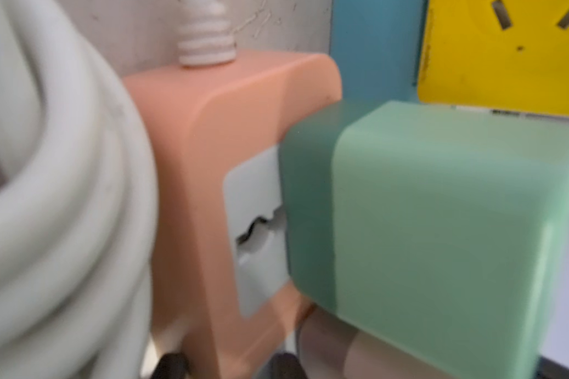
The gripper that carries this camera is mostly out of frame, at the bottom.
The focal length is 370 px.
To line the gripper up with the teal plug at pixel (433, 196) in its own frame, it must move 58 mm up.
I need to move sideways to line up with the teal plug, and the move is 31 mm right.
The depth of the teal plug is 58 mm.
